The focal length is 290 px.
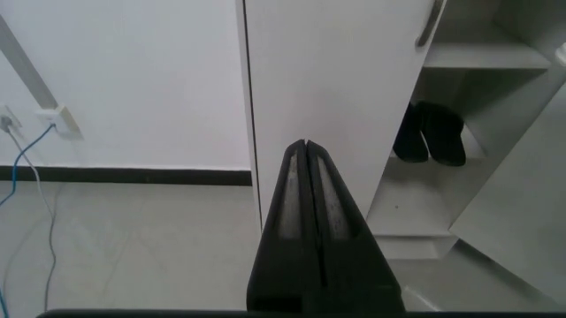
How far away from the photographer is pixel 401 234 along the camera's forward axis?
80.3 cm

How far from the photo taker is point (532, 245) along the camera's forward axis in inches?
25.81

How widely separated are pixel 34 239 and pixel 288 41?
3.479ft

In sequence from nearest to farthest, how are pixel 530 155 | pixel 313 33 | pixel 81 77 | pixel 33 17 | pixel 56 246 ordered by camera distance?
pixel 313 33
pixel 530 155
pixel 33 17
pixel 81 77
pixel 56 246

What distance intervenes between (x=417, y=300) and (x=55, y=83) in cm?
119.9

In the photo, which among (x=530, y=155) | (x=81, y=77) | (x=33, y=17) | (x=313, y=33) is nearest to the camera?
(x=313, y=33)

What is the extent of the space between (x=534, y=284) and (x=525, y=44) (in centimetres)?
56.0

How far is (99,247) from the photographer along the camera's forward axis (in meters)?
0.921

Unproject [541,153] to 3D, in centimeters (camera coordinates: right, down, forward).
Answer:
(48.8, -1.8, 54.5)

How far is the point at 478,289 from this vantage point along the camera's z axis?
0.862 m

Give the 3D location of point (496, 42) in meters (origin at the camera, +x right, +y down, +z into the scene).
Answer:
(0.418, -0.234, 0.565)

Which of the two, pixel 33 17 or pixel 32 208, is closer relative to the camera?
pixel 33 17

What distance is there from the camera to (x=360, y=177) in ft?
2.037

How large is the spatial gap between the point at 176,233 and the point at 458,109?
92.5cm

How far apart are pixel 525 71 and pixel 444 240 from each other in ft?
1.663

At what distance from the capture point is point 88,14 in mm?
676

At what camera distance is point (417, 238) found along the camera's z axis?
93.2cm

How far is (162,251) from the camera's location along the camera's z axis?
0.915 m

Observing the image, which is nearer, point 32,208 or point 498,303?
point 498,303

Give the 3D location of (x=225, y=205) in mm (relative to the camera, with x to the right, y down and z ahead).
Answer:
(-202, 150, 1028)

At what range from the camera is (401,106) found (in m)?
0.491

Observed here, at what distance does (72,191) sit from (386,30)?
45.87 inches

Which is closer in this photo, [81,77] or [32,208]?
[81,77]
